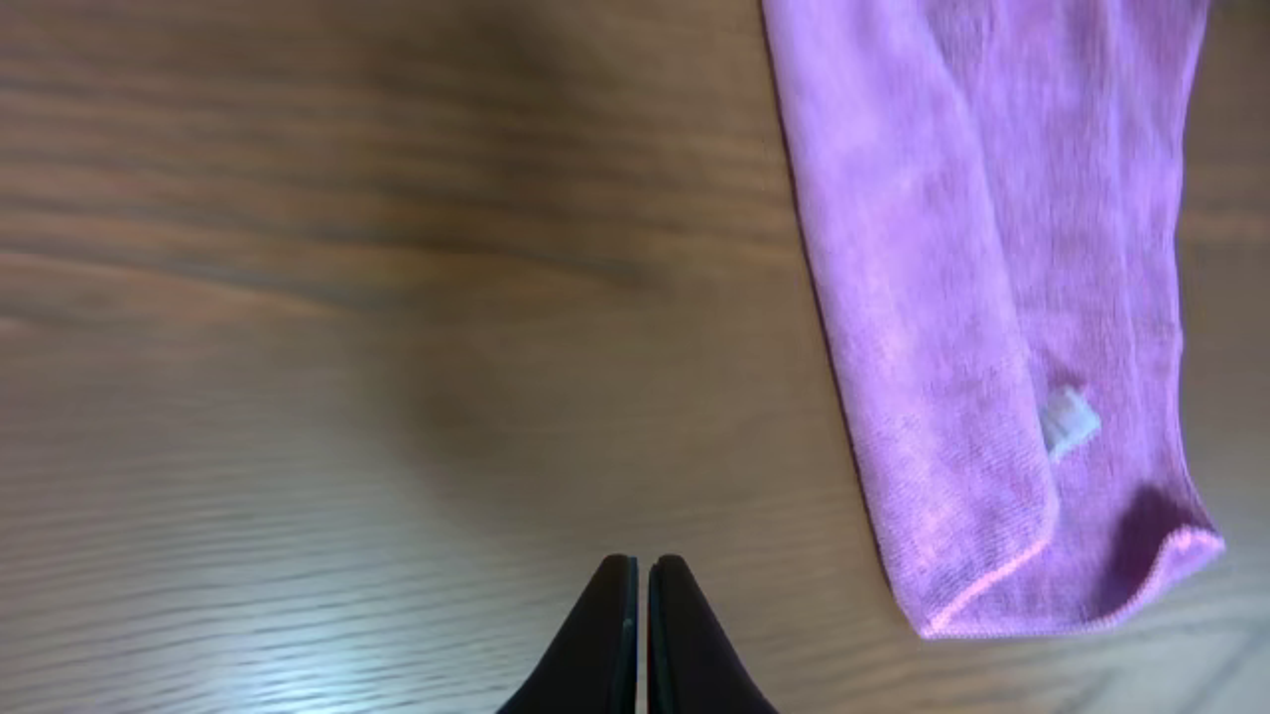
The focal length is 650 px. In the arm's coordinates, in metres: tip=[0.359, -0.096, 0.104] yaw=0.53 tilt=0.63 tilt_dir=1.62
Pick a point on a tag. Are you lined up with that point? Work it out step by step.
Tag: pixel (1074, 419)
Going straight down, the gripper lands at: (521, 495)
Error right in the picture ≈ 0.231 m
Error up in the picture ≈ 0.026 m
Picture right, in the arm's axes = (cos(yaw), sin(yaw)) = (cos(0.53), sin(0.53)) = (0.863, 0.506)
Picture up, in the arm's axes = (-sin(yaw), cos(yaw)) = (-0.506, 0.863)
Move = error right * picture right + error up * picture up = 0.231 * (0.863, 0.506) + 0.026 * (-0.506, 0.863) = (0.186, 0.139) m
New position = tip + move = (0.359, -0.096) + (0.186, 0.139) = (0.545, 0.043) m
Distance to move = sqrt(0.186^2 + 0.139^2) = 0.232 m
Lined up (within 0.02 m)? 0.232 >= 0.02, so no
